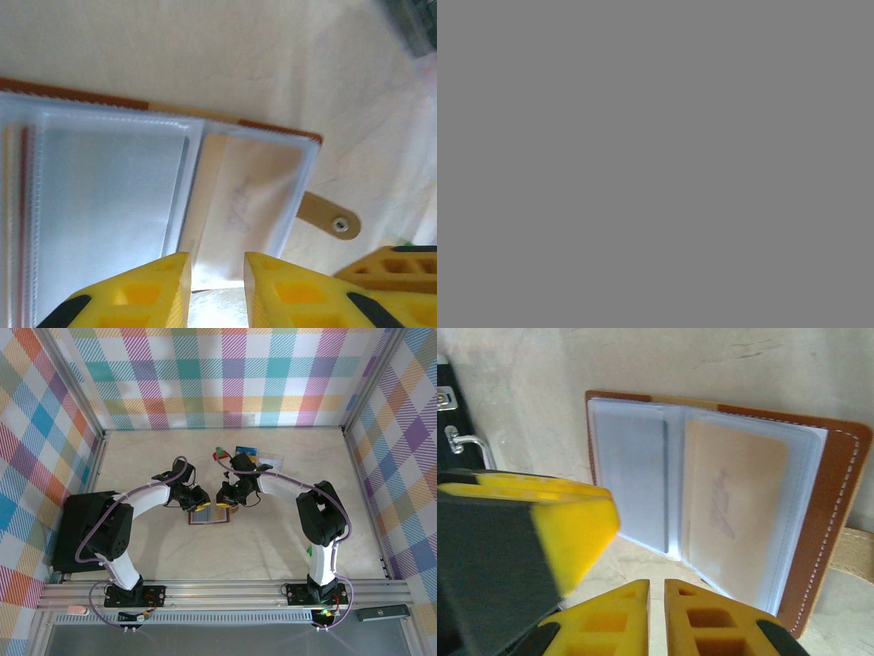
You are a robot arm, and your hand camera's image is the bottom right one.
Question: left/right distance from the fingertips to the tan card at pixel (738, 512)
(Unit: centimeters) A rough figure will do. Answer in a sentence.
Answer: For the fingers to line up with the tan card at pixel (738, 512), the hand should shift 4 centimeters right.

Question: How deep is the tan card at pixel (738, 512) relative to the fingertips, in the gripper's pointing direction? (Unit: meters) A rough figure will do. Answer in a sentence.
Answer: Along the tool axis, the tan card at pixel (738, 512) sits beyond the tool tip by 0.05 meters.

